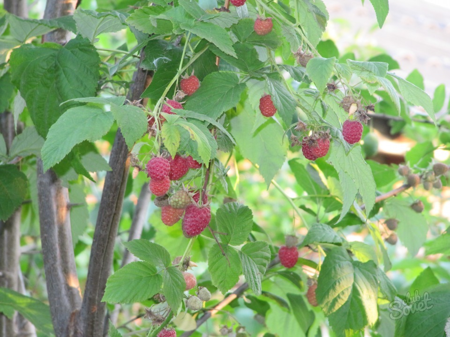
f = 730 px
From the lens, the green serrated leaf at (54,77) is about 52.2 centimetres away.
Of the ripe red raspberry at (195,220) and the spot at (423,279), the camera is closer to the ripe red raspberry at (195,220).
The real-world distance between the green serrated leaf at (54,77) and the ripe red raspberry at (195,220) is approximately 15.4 centimetres.
Measured point to point, the spot at (359,168) and the spot at (423,279) are 20.0 centimetres apart.
The spot at (222,253) sits 48.4 centimetres from the camera.
The range from the camera to the spot at (235,226) is 48.6 centimetres.
